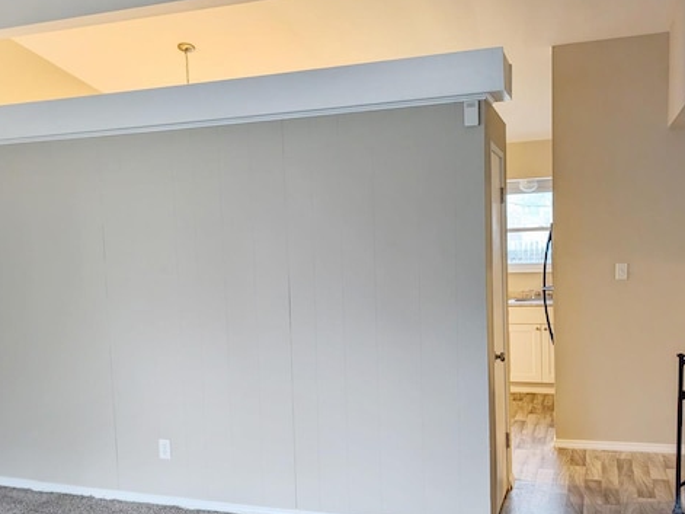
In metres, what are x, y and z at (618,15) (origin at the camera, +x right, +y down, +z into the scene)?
(1.65, -1.44, 3.88)

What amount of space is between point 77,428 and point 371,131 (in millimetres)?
2472

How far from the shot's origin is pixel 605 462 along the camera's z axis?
13.6 ft

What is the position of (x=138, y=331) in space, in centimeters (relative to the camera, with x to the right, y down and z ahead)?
(-116, 42, 371)

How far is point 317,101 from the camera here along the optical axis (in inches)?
127

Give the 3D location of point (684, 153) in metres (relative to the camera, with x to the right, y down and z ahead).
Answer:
(2.21, -0.67, 4.16)

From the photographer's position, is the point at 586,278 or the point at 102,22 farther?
the point at 586,278

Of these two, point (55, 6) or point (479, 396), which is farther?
point (55, 6)

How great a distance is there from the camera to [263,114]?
11.0 ft

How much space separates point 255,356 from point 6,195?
1862 mm

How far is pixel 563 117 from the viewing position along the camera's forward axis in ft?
14.4

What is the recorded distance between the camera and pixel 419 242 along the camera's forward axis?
3.14m

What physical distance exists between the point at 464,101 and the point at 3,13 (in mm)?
2697

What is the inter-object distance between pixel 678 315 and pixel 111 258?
3.60m

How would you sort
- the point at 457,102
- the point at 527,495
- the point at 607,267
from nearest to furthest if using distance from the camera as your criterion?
the point at 457,102 → the point at 527,495 → the point at 607,267

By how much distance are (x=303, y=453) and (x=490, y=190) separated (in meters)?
1.67

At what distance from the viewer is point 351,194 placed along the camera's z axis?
10.7ft

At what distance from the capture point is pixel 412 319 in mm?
3175

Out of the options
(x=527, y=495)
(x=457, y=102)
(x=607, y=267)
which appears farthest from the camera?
(x=607, y=267)

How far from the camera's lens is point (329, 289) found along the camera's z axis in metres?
3.31

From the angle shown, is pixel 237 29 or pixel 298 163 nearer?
pixel 298 163

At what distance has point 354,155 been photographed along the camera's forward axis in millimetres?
3238

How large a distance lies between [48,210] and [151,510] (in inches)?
72.0
